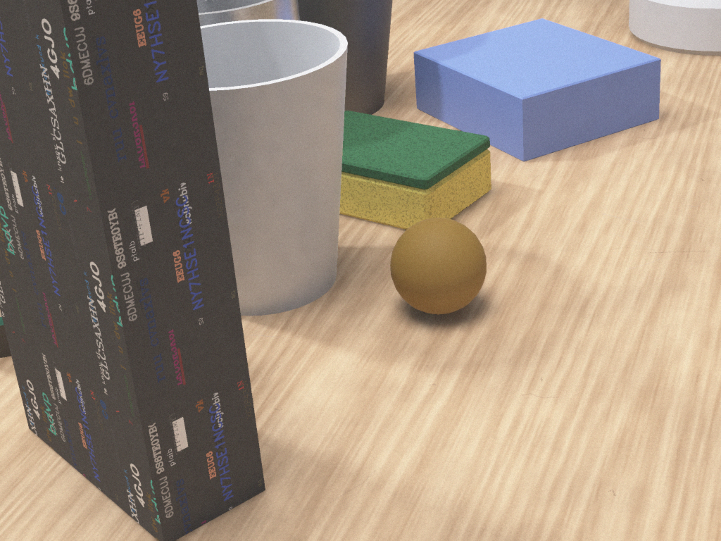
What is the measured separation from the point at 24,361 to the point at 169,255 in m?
0.106

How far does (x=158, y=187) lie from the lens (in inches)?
14.08

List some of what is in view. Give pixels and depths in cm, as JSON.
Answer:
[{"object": "sponge", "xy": [410, 170], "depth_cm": 58.4}, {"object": "cup", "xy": [279, 154], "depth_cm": 49.3}]

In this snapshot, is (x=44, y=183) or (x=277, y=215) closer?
(x=44, y=183)

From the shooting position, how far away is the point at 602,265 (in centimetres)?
55.0

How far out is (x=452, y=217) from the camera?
23.64 inches

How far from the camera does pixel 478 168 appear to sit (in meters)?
0.610

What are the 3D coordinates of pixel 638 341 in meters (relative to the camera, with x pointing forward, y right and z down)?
(0.492, 0.109, 0.028)

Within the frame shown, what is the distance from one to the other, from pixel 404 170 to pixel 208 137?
23.0 cm

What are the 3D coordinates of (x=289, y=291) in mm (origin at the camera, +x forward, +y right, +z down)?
(530, -30, 9)

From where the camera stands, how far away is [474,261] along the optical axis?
0.504 m

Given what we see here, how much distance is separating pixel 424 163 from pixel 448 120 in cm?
12.7

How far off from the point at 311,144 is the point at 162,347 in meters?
0.149

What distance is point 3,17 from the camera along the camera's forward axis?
35.1 cm

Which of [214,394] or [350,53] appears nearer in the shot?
[214,394]

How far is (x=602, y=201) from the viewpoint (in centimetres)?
60.7

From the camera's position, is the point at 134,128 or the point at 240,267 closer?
the point at 134,128

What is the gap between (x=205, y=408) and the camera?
39.5cm
